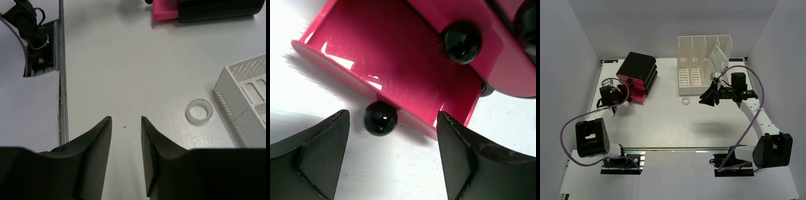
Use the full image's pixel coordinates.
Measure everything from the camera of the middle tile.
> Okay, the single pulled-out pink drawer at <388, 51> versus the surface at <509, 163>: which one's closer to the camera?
The surface at <509, 163>, it seems.
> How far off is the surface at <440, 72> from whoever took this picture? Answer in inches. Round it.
The depth is 9 inches.
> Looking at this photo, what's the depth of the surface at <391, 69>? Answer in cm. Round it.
22 centimeters, roughly.
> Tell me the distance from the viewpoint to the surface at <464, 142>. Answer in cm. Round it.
The depth is 9 centimeters.
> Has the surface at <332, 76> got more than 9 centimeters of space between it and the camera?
Yep
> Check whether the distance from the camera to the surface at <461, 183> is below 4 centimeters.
Nope
